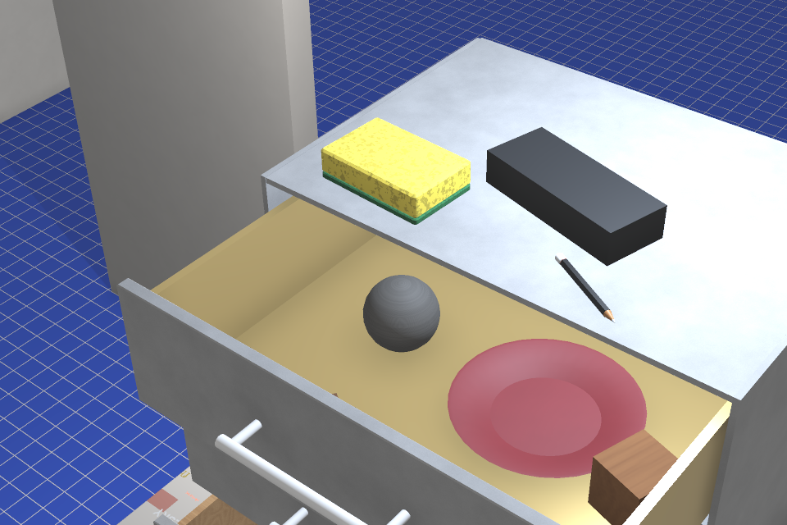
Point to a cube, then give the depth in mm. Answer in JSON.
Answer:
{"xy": [627, 475], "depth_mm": 895}

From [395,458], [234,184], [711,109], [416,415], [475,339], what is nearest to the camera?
[395,458]

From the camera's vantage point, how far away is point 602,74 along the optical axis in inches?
155.88

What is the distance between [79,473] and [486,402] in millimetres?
1816

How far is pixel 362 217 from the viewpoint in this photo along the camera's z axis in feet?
3.33

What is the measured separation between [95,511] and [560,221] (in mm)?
1822

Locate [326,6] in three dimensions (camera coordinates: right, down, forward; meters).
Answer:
(-0.236, -0.903, 4.378)

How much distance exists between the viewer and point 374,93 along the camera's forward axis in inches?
153.09

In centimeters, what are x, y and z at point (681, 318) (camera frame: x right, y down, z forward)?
(21.1, 4.1, 90.7)

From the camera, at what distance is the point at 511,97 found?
116.5cm

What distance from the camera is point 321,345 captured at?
3.570 ft

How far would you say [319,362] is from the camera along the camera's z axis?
1.07 m

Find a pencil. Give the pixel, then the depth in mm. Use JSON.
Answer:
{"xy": [584, 286], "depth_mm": 929}

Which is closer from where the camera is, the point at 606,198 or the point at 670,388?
the point at 606,198

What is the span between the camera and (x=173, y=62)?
2465 mm

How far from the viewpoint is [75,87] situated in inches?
108.28

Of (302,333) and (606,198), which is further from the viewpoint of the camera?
(302,333)

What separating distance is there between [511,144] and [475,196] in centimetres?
5.3

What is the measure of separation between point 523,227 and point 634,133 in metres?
0.18
